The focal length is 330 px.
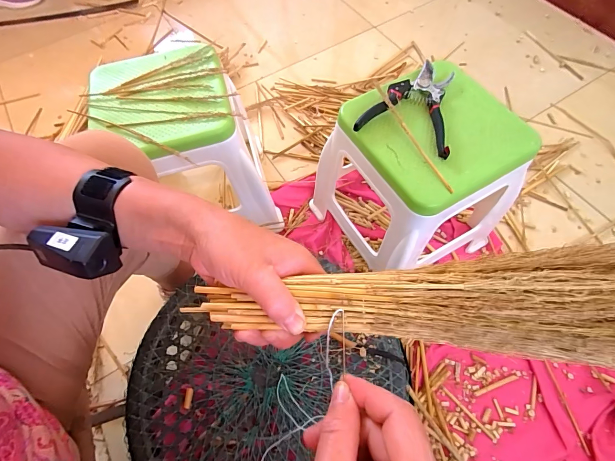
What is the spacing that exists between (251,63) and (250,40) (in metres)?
0.088

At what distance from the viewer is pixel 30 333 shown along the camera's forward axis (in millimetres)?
356

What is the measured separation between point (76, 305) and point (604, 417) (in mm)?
871

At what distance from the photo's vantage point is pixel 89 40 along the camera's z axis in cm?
117.8

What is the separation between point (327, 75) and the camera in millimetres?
1035

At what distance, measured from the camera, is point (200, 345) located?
0.479 meters

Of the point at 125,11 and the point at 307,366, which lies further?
the point at 125,11

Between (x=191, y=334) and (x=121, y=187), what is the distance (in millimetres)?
287

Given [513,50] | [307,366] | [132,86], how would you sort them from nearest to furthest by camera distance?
1. [307,366]
2. [132,86]
3. [513,50]

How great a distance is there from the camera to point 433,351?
0.663 m

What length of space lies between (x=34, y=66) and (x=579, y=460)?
1.854 meters

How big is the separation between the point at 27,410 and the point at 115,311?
432 mm

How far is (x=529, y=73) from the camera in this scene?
1.007 meters

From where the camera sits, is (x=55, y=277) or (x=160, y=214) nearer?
(x=160, y=214)

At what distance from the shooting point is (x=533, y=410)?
615 millimetres

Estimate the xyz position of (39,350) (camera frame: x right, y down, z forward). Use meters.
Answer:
(-0.296, 0.132, 0.364)

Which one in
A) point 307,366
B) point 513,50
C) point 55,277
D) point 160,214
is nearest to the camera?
point 160,214

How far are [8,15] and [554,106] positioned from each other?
201.4cm

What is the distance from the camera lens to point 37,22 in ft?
4.261

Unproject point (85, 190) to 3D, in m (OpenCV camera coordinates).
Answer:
(-0.176, -0.032, 0.262)

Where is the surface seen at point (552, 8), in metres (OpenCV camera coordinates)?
(0.829, -0.751, 1.117)

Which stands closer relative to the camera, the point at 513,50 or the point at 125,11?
the point at 513,50

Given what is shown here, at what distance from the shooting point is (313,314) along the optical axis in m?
0.223
